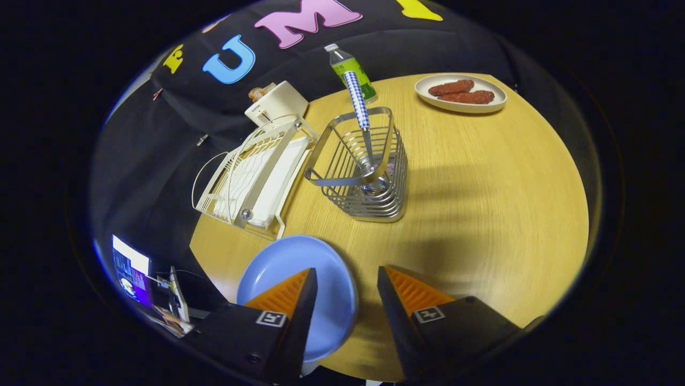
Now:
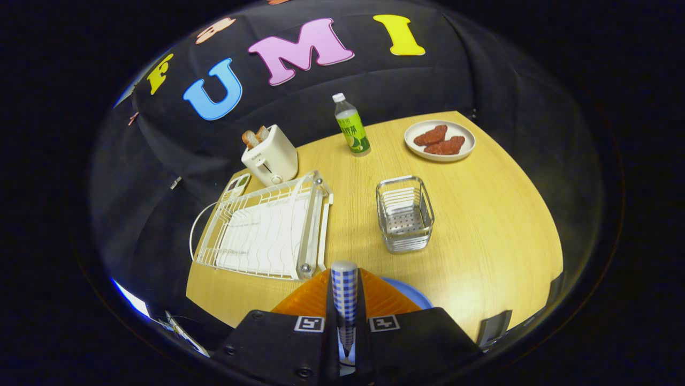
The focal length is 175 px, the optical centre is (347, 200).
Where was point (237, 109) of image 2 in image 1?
[252, 71]
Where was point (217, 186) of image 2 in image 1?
[241, 140]
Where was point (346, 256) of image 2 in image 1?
[307, 211]
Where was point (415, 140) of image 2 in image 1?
[430, 90]
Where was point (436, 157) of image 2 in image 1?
[451, 106]
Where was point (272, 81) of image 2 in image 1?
[281, 45]
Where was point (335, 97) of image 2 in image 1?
[327, 47]
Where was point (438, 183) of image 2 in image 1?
[448, 135]
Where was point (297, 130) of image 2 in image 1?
[313, 85]
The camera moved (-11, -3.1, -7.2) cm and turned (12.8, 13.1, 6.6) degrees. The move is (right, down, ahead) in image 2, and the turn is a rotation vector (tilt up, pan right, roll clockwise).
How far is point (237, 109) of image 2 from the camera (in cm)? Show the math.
Match in image 1: (252, 71)
Lens distortion: too large to triangulate
Depth ≈ 54.7 cm
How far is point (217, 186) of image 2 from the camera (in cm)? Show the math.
Match in image 1: (241, 140)
Lens distortion: too large to triangulate
Depth ≈ 90.1 cm
